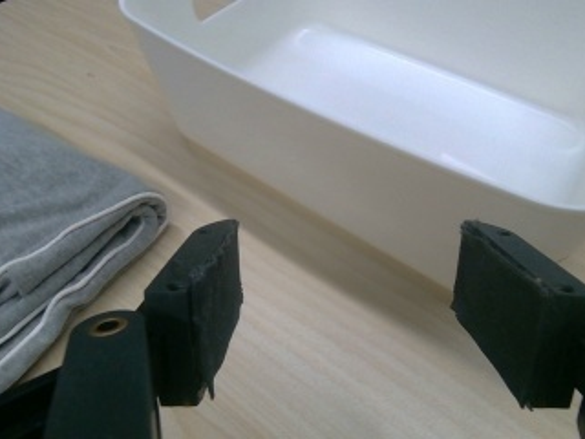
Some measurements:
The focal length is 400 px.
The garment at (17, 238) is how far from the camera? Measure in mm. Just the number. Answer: 214
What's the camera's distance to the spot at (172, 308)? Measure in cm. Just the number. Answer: 6.7
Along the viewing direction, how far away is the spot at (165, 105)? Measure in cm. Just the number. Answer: 32.1
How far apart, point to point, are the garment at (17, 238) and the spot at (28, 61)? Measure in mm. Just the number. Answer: 235
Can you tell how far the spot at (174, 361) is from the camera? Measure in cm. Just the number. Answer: 6.9
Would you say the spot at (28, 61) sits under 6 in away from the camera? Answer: No
